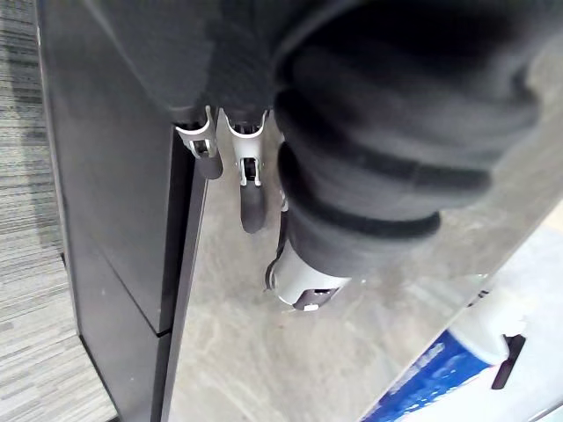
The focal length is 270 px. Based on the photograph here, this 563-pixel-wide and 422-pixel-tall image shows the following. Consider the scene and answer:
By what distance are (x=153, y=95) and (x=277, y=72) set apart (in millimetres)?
40

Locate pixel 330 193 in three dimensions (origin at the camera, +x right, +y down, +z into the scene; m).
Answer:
(0.010, -0.006, 0.062)

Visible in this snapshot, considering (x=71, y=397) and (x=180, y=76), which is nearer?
(x=180, y=76)

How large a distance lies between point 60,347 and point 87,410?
1.777 ft

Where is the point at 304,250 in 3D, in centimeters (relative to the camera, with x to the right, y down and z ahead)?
(0.5, 0.9, 7.9)

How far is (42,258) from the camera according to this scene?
736 millimetres

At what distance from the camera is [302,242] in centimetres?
7.7

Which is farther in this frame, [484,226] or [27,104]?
[27,104]

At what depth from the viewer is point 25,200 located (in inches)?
24.86

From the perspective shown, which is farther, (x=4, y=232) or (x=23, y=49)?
(x=4, y=232)

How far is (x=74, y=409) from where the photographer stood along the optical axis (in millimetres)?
1159

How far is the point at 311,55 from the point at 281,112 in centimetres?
1.5

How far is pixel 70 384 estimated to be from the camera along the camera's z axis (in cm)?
106.3

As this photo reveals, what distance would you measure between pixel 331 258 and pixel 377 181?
1.12 inches

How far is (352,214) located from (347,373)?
3.62 inches

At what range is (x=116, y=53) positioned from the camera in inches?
7.10

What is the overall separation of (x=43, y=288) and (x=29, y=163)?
1.335 feet

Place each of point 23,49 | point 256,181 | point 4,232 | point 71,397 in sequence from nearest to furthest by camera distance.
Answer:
1. point 256,181
2. point 23,49
3. point 4,232
4. point 71,397

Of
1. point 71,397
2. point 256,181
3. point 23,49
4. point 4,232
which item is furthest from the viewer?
point 71,397

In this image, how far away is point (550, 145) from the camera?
65mm

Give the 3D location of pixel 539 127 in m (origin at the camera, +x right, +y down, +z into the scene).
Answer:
(0.062, -0.023, 0.065)

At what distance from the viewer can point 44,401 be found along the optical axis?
100.7cm

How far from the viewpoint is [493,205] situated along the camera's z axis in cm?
7.3
